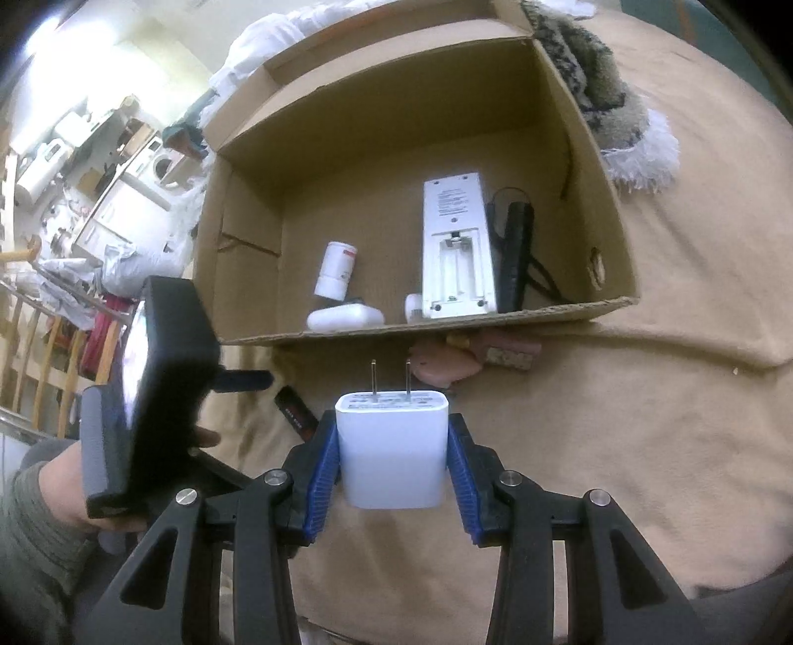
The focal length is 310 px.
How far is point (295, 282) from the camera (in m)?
0.29
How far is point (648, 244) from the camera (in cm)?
17.0
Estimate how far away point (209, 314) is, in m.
0.22
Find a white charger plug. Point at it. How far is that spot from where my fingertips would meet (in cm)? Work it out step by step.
Where the fingertips would meet: pixel (396, 428), depth ≈ 12.9 cm
White charger plug: pixel (392, 435), depth ≈ 10.2 cm
Forward = object depth - fingertip depth = 10.2 - 12.9 = -2.7 cm
Right of the fingertips ≈ -0.2 cm
Down from the fingertips ≈ -0.5 cm
Total distance = √(forward² + right² + down²) = √((-2.7)² + (-0.2)² + (-0.5)²) = 2.8 cm
